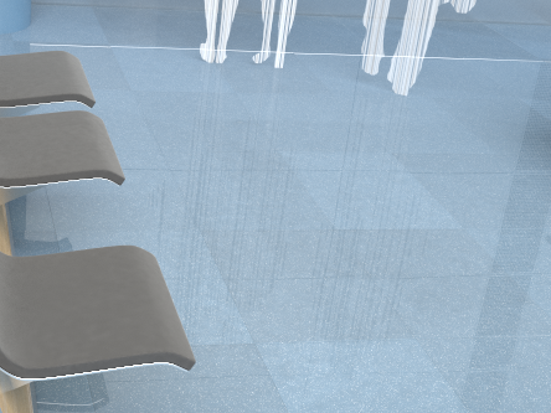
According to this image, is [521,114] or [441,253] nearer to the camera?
[441,253]

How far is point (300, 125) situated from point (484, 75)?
1.52 meters

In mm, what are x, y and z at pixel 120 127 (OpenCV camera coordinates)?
(-645, -331, 4576)

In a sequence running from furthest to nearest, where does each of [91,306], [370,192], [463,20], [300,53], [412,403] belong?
1. [463,20]
2. [300,53]
3. [370,192]
4. [412,403]
5. [91,306]

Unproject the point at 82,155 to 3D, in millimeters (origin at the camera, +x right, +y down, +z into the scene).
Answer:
(-556, -147, 3149)

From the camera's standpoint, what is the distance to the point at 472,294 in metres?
3.56

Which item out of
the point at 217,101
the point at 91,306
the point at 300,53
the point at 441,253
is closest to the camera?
the point at 91,306

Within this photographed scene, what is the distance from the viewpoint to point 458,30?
6.81 meters

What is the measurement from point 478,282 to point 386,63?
2.49 m

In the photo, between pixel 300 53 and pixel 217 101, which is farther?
pixel 300 53

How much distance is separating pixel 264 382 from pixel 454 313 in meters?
0.78

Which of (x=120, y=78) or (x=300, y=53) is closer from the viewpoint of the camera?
(x=120, y=78)

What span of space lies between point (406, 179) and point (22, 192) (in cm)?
174

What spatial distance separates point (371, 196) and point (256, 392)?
4.90 ft

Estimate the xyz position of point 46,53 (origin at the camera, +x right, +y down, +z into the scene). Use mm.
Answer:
(-840, -560, 4012)

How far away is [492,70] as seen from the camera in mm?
6065

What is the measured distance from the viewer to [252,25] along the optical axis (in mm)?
6353

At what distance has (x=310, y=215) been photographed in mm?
3982

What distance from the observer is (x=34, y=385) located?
109 inches

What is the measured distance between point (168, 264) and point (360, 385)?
82 centimetres

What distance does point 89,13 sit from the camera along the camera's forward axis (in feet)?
20.3

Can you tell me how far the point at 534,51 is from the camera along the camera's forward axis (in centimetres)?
654

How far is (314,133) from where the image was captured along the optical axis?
479 cm
